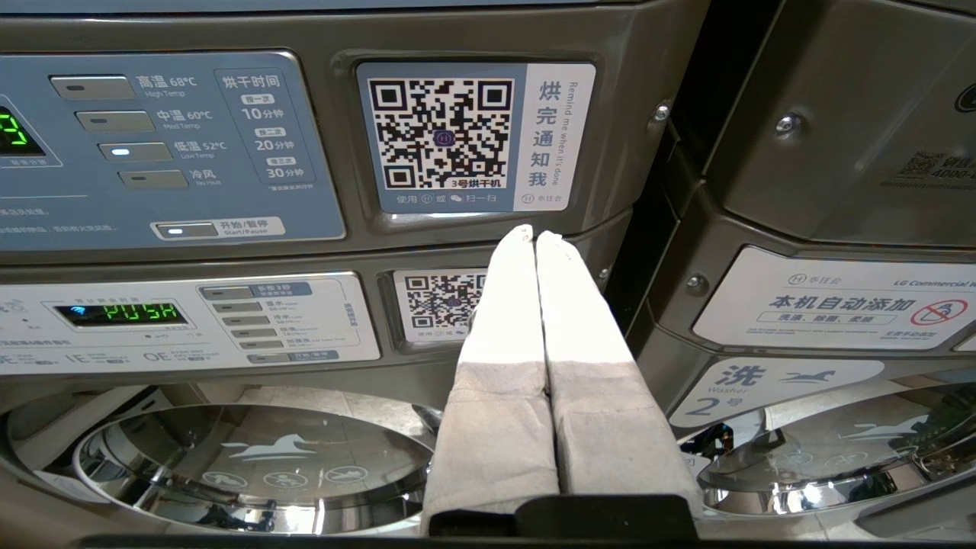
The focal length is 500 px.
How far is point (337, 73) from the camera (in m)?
0.20
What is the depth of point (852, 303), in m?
0.34
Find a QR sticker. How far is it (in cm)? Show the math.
Position in the image: (442, 117)
Edge pixels: (377, 134), (510, 134)
Size in pixels = 510 − 377 = 133 px
Actual size ≈ 6.1 cm
Distance from the camera = focal length × actual size ÷ size in pixels = 500 × 6.1 ÷ 133 = 22.9 cm
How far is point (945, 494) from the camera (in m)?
0.88
